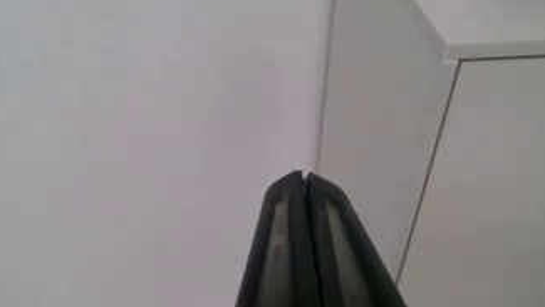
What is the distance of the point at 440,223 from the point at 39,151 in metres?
0.43

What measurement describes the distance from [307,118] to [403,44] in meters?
0.26

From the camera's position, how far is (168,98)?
561 millimetres

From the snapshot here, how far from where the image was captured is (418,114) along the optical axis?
31.8 centimetres

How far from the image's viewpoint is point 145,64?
536 millimetres

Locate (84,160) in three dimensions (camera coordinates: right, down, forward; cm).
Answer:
(-20.5, 0.8, 59.5)

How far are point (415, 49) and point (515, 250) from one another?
0.538ft

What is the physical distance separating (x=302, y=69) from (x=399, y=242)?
0.806 feet

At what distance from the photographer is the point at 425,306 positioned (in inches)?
15.90

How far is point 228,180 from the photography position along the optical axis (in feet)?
2.08

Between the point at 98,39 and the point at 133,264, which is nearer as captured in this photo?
the point at 98,39

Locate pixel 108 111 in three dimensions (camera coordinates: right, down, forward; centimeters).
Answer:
(-16.8, -4.2, 56.2)

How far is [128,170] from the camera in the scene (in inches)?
24.01

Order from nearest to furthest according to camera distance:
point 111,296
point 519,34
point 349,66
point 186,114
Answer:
1. point 519,34
2. point 349,66
3. point 186,114
4. point 111,296

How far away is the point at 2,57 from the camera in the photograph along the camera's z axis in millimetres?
514

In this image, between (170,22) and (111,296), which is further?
(111,296)

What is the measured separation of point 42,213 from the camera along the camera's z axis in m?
0.64

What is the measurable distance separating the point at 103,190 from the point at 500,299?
0.43 meters

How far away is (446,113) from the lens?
293mm

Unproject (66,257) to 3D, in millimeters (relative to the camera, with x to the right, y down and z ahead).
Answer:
(-264, 132, 683)

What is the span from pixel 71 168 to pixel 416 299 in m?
0.40

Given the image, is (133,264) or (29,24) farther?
(133,264)

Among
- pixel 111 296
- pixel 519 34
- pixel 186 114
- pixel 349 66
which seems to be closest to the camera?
pixel 519 34
